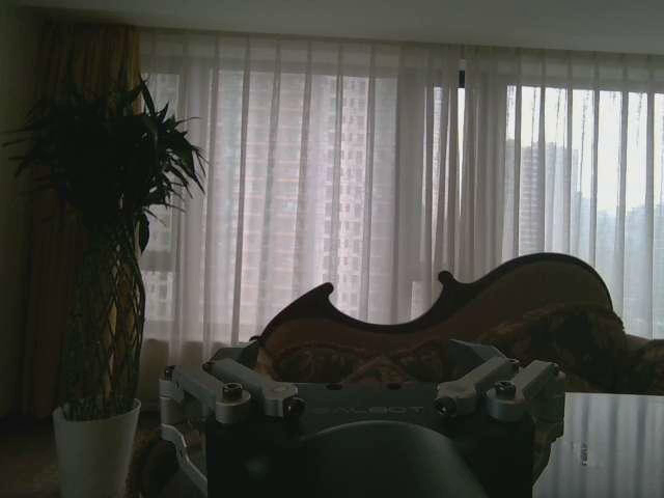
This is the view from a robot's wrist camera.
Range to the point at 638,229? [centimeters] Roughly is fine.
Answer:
250 centimeters
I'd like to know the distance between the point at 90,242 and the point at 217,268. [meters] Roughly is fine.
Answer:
0.82 meters
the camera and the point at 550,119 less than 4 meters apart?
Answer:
Yes
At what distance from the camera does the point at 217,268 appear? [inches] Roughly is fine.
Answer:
95 inches
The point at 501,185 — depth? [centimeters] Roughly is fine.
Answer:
251 centimeters
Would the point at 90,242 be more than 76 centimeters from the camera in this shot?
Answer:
Yes
